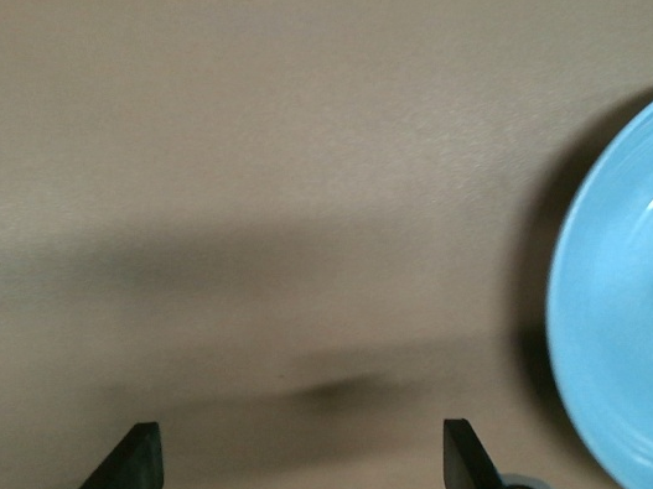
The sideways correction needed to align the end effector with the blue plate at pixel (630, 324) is 137 millimeters right.
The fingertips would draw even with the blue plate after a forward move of 41 millimeters.
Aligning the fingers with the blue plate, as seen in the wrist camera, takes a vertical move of 24 millimeters up.
